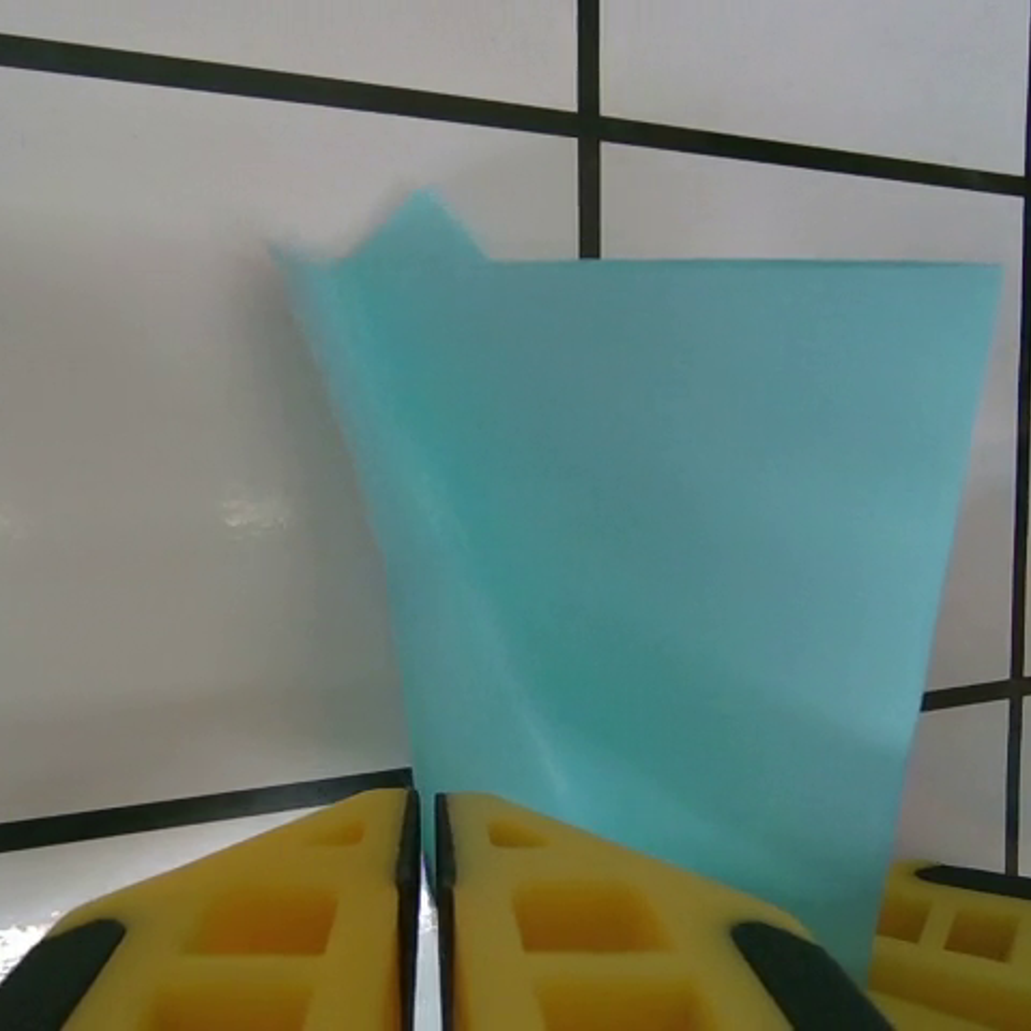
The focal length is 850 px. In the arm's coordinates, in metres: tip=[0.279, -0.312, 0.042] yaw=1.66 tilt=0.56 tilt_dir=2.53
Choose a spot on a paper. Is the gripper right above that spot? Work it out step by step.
Paper: at (662, 484)
Where the gripper would land: (343, 744)
Error right in the image ~ 0.053 m
Error up in the image ~ 0.037 m
Image right, in the arm's axes = (cos(yaw), sin(yaw)) = (cos(1.66), sin(1.66)) = (-0.089, 0.996)
Image up, in the arm's axes = (-sin(yaw), cos(yaw)) = (-0.996, -0.089)
Move = error right * image right + error up * image up = 0.053 * (-0.089, 0.996) + 0.037 * (-0.996, -0.089) = (-0.042, 0.049) m
New position = tip + move = (0.279, -0.312) + (-0.042, 0.049) = (0.237, -0.263) m
Length of the move = sqrt((-0.042)**2 + 0.049**2) = 0.065 m
Lined up (within 0.02 m)? 0.065 >= 0.02, so no
